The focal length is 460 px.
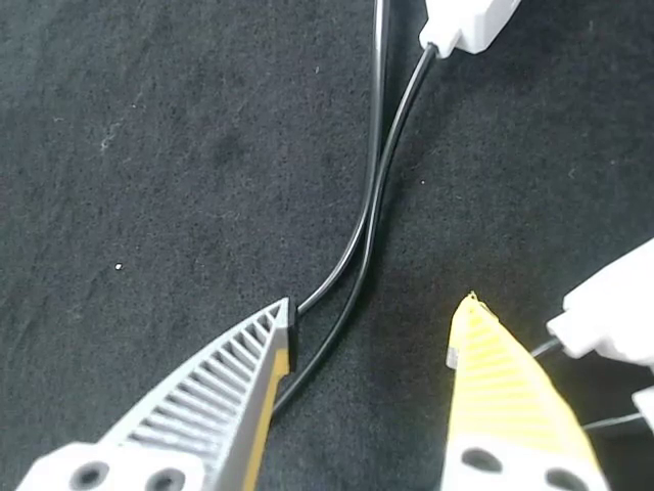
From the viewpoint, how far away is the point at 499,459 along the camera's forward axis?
0.237 ft

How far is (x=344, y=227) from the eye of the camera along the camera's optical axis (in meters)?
0.150

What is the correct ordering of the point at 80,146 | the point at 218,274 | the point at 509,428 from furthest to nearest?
the point at 80,146 → the point at 218,274 → the point at 509,428

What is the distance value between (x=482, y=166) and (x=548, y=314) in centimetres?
4.6

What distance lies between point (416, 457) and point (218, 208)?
0.103 metres

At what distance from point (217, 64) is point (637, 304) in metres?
0.152

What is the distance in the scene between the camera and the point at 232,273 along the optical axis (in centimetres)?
16.1

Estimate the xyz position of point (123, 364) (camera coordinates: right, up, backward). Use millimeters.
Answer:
(-71, -46, -171)

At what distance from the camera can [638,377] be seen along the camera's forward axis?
4.73 inches

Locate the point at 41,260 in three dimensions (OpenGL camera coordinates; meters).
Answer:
(-0.112, -0.008, -0.190)

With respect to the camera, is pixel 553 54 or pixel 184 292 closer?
pixel 553 54

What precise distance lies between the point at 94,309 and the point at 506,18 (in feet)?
0.561

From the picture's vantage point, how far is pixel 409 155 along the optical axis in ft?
0.482

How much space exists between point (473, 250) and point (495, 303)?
0.053ft

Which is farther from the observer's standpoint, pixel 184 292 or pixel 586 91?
pixel 184 292

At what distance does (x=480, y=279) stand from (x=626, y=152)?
0.052m

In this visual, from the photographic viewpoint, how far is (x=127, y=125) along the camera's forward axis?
18.4 centimetres

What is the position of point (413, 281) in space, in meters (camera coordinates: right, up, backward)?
(0.030, -0.013, -0.141)

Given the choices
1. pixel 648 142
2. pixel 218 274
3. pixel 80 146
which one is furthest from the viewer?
pixel 80 146

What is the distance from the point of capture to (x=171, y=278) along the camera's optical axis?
16.9cm

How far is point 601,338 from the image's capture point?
106 mm

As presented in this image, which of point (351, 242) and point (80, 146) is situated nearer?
point (351, 242)

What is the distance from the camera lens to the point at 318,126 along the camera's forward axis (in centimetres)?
15.8
